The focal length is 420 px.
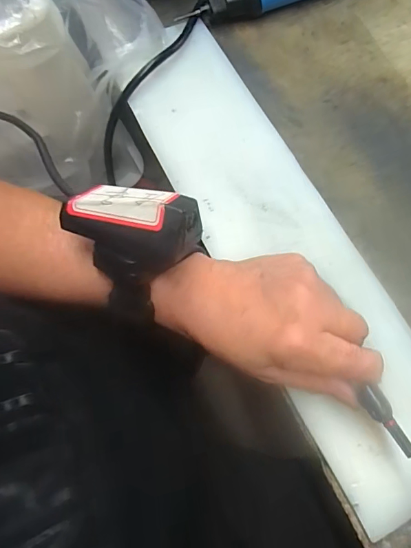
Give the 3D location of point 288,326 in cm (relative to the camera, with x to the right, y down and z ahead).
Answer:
(4.4, 2.4, 21.7)

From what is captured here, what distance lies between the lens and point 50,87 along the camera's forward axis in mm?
340

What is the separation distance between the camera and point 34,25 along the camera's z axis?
27.1cm

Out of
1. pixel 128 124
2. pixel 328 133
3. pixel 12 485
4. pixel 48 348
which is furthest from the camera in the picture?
pixel 128 124

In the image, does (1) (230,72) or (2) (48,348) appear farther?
(1) (230,72)

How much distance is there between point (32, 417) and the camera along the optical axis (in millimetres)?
222

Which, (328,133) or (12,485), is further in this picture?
(328,133)

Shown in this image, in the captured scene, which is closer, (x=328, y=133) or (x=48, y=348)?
(x=48, y=348)

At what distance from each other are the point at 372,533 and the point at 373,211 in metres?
0.205

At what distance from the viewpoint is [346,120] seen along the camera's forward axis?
326 mm

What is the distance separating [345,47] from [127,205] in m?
0.263

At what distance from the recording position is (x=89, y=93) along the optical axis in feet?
1.156

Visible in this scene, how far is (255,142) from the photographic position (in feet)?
1.042

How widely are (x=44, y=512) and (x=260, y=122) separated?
0.266 m

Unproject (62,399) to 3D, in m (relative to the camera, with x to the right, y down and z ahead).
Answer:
(-0.068, 0.058, 0.242)

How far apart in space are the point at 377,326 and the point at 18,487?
21.4 centimetres

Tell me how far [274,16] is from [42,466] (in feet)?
1.218

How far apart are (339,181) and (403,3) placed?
203 millimetres

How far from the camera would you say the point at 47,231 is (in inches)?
10.57

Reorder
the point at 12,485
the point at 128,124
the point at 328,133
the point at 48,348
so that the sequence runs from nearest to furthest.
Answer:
1. the point at 12,485
2. the point at 48,348
3. the point at 328,133
4. the point at 128,124

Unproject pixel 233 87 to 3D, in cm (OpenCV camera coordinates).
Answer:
(2.4, -15.5, 32.6)

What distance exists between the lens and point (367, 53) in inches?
13.42

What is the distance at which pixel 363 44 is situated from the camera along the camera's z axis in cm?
34.1
